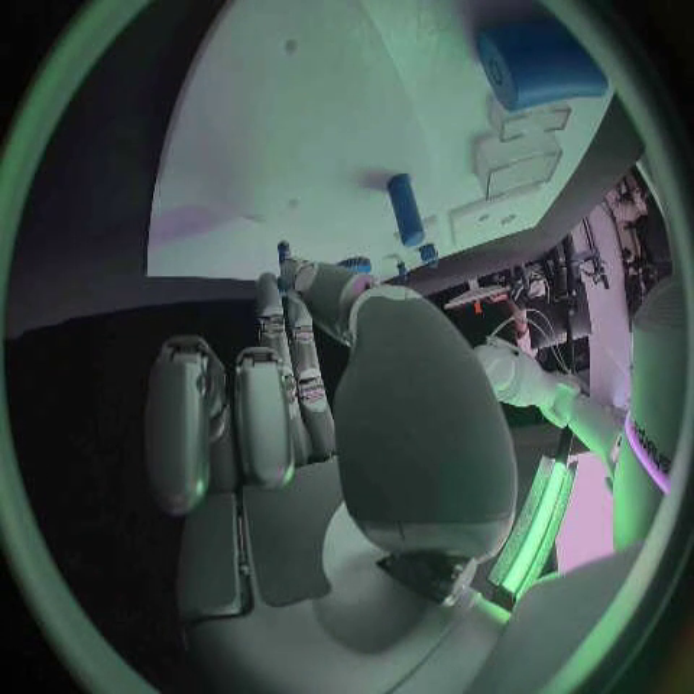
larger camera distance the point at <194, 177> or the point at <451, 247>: The point at <451, 247>
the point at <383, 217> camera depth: 16.9 centimetres
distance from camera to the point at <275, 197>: 11.1 centimetres
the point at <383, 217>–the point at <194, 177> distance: 15.7 centimetres
